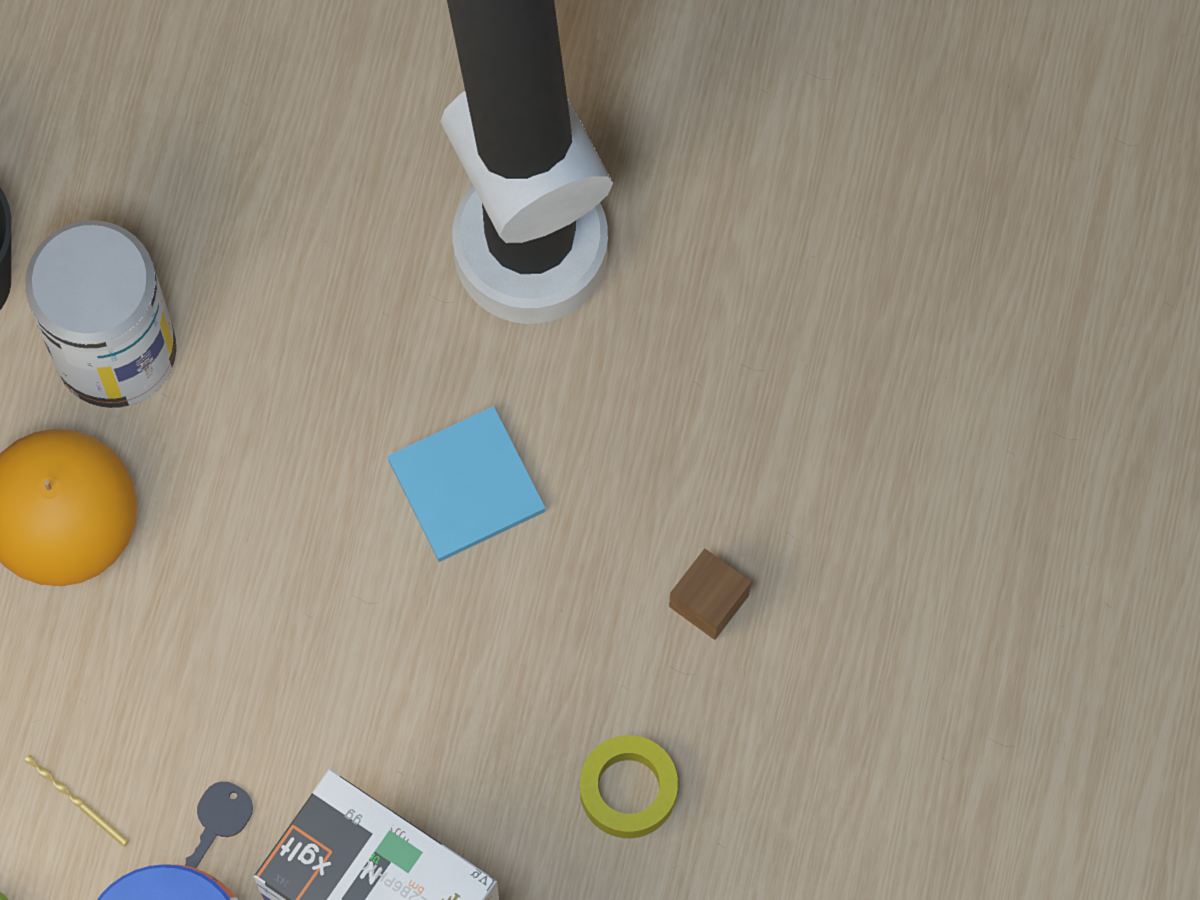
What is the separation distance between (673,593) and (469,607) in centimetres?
11.1

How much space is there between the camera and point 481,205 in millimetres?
2217

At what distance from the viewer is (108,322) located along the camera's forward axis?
6.914 feet

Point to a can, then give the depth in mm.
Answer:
(101, 313), 2109 mm

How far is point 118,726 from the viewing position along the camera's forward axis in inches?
85.59

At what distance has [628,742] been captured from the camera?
2153 mm

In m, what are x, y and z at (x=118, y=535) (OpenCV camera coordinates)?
(-0.248, 0.044, 2.149)

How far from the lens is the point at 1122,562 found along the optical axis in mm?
2200

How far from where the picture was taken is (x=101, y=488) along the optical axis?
2.139m

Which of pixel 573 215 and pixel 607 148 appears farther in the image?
pixel 607 148

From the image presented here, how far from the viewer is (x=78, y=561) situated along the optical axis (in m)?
2.141

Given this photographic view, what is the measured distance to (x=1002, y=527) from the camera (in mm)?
2205

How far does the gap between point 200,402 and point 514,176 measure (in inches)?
10.26

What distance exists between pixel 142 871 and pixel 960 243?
1.847 ft

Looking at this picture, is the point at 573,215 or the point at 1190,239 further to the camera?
the point at 1190,239

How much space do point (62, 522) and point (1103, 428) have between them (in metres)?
0.553

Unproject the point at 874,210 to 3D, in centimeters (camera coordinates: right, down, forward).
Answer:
(14.8, -13.0, 225.4)
